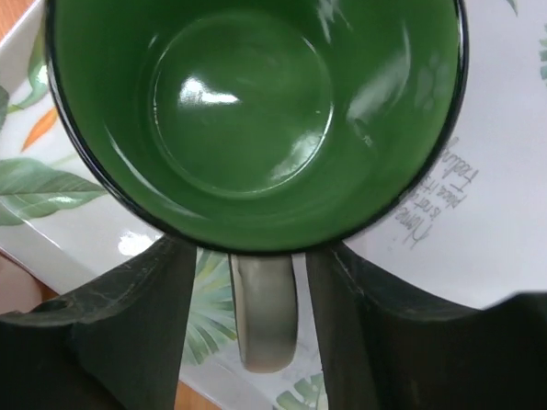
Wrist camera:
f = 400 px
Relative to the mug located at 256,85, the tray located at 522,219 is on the right in the image.
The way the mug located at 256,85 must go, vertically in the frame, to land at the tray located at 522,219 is down.
